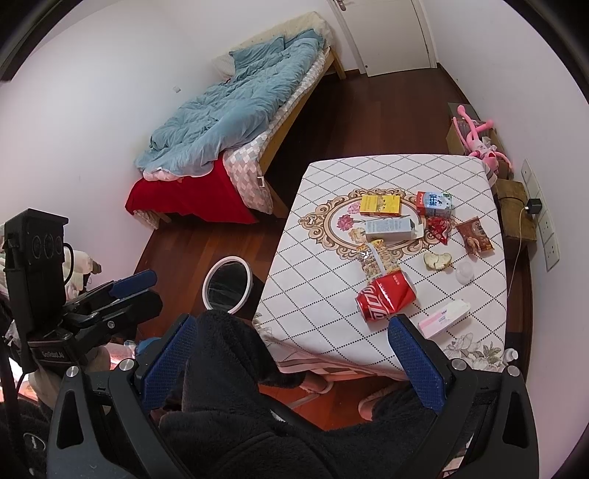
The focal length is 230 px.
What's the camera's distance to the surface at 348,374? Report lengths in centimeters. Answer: About 68.8 cm.
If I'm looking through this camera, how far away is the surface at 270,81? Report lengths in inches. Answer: About 42.7 in.
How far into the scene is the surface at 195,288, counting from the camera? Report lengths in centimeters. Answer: About 131.6 cm.
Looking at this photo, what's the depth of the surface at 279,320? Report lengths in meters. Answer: About 0.492 m.
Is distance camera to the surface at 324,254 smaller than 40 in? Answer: Yep.
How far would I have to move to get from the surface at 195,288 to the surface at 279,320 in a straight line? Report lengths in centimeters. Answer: About 100.8 cm.
